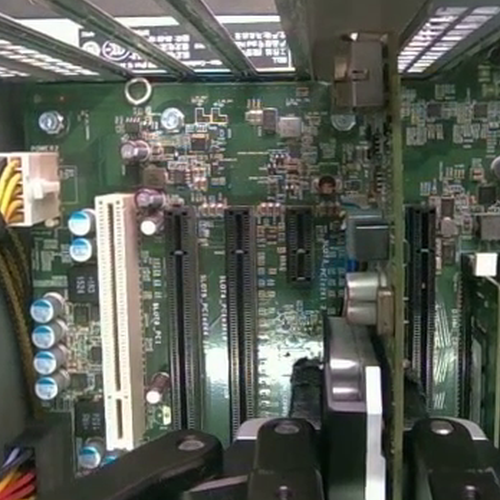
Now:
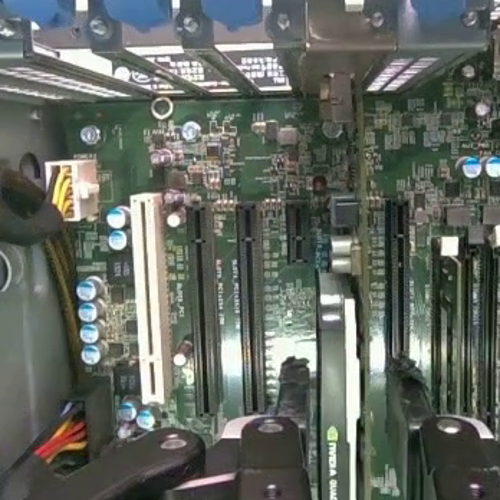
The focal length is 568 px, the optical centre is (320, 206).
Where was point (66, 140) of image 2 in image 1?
[23, 128]
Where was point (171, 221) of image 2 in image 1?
[146, 228]
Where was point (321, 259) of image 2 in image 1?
[327, 276]
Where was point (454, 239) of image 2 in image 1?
[492, 256]
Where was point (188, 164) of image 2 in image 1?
[169, 159]
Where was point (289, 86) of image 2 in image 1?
[292, 67]
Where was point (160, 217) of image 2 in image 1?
[132, 223]
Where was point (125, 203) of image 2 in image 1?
[90, 205]
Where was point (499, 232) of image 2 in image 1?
out of view
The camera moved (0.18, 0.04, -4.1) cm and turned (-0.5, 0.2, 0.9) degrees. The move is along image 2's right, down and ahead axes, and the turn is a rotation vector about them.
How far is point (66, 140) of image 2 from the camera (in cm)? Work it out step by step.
Match in image 1: (23, 128)
Lens distortion: small
Without the rotation = (23, 128) rotated by (0.5, -0.2, -0.9) degrees = (19, 128)
Parallax in x = 19 - 66 = -47 px
Pixels from centre = 19 - 320 = -301 px
Depth = (focal length * move right - pixels from centre * move ahead) / parallax = (568 * 0.18 - (-301) * (-4.1)) / (-47) = (102.24 - 1234.1) / (-47) = -1131.86 / (-47) = 24.1 cm
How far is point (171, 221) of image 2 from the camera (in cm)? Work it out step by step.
Match in image 1: (146, 228)
Lens distortion: small
Without the rotation = (146, 228) rotated by (0.5, -0.2, -0.9) degrees = (144, 226)
Parallax in x = 144 - 171 = -27 px
Pixels from centre = 144 - 320 = -176 px
Depth = (focal length * move right - pixels from centre * move ahead) / parallax = (568 * 0.18 - (-176) * (-4.1)) / (-27) = (102.24 - 721.6) / (-27) = -619.36 / (-27) = 22.9 cm
